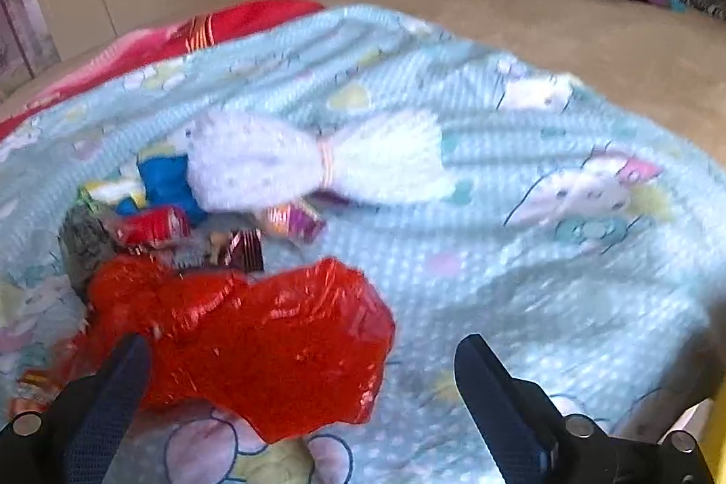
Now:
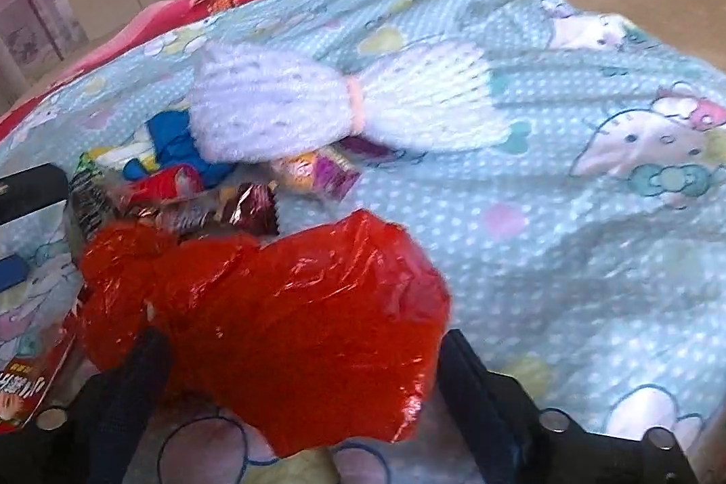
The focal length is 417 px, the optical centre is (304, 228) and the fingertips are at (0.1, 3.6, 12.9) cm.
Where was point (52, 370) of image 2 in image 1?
[64, 381]
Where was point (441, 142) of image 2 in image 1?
[395, 196]
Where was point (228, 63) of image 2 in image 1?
[225, 128]
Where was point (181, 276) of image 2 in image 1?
[182, 305]
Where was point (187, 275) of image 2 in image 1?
[188, 305]
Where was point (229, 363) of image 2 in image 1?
[224, 375]
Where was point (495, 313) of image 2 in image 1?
[433, 338]
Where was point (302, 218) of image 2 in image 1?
[277, 258]
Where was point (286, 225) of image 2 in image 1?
[267, 264]
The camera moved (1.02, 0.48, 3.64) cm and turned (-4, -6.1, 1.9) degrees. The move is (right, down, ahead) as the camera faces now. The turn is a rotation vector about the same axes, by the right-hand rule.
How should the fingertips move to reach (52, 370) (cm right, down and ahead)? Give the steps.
Match in image 1: (64, 381)
Lens distortion: large, but it has little effect on this depth
Without the rotation = (64, 381) rotated by (4, 6.1, -1.9) degrees = (129, 348)
Shift in x = 129 - 52 = 77 px
Pixels from centre = 129 - 304 = -175 px
Depth = (focal length × move right - pixels from centre × move ahead) / shift = (417 × 1.02 - (-175) × 3.64) / 77 = (425.34 - (-637)) / 77 = 1062.34 / 77 = 13.8 cm
Right of the camera ≈ -10.1 cm
Down from the camera ≈ 5.7 cm
From the fingertips = (right, down, depth) - fingertips = (-10.1, 5.7, 13.8) - (0.1, 3.6, 12.9) = (-10.2, 2.1, 0.9) cm
Between the fingers? no
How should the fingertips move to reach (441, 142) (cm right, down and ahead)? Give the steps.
Match in image 1: (395, 196)
Lens distortion: too large to triangulate
Depth by eye ≈ 18.3 cm
Right of the camera ≈ 6.3 cm
Down from the camera ≈ -4.0 cm
From the fingertips = (right, down, depth) - fingertips = (6.3, -4.0, 18.3) - (0.1, 3.6, 12.9) = (6.2, -7.6, 5.4) cm
Between the fingers? no
